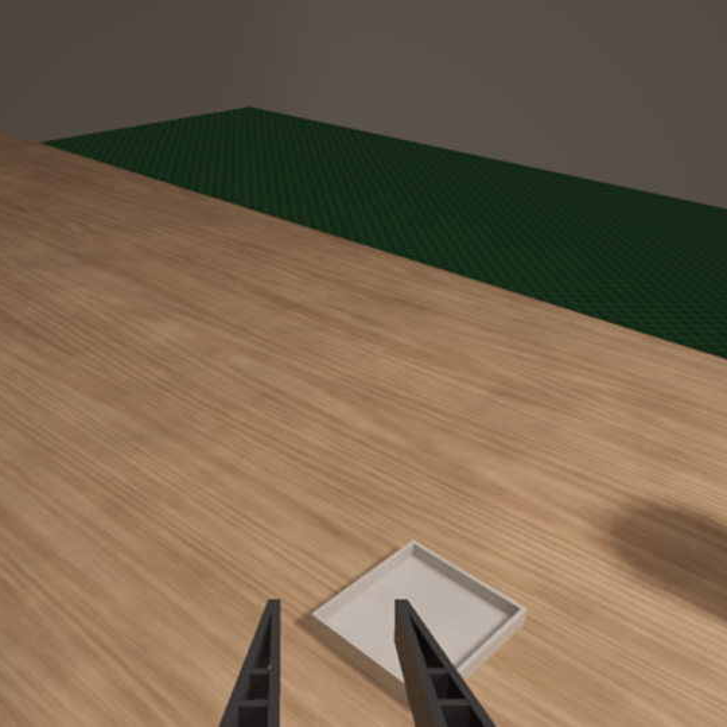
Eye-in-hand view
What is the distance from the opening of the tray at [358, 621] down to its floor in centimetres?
0.8
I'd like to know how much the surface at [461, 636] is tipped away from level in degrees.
0
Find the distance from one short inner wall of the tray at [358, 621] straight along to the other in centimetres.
7.3
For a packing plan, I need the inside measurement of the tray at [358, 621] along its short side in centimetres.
6.3
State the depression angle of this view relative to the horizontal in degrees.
27
